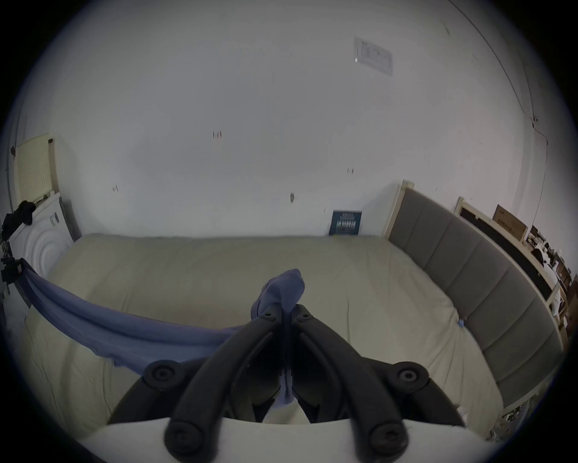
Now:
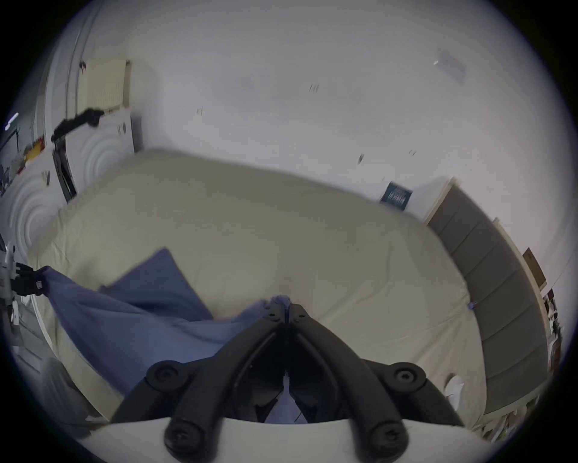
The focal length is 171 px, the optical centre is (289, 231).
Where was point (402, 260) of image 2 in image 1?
[366, 314]
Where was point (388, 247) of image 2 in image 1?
[345, 304]
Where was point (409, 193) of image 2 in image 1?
[359, 213]
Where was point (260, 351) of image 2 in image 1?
on the gripper
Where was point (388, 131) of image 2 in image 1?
[316, 155]
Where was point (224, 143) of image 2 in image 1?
[146, 219]
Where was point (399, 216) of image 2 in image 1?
[353, 248]
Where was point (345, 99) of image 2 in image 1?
[256, 134]
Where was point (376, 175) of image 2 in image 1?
[315, 209]
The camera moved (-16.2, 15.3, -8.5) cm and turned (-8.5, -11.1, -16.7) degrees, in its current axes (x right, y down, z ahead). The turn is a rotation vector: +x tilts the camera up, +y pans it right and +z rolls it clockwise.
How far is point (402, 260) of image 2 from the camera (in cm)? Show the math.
In image 1: (366, 314)
Lens distortion: too large to triangulate
Depth ≈ 52.7 cm
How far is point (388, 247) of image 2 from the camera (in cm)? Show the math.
In image 1: (345, 304)
Lens distortion: too large to triangulate
Depth ≈ 57.1 cm
